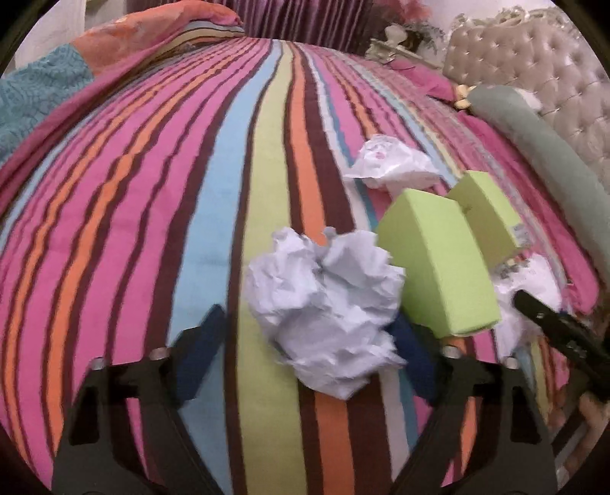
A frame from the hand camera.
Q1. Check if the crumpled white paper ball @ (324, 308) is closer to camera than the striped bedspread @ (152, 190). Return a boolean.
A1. true

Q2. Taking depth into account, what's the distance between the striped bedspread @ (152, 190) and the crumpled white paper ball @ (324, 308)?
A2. 15.9 cm

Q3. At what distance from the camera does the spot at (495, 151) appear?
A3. 44.9 cm

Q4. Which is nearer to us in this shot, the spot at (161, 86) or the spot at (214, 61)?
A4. the spot at (161, 86)

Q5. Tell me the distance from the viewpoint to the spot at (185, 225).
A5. 14.0 cm

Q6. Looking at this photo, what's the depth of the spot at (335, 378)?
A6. 8.0 cm

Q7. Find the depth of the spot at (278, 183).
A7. 17.9 cm

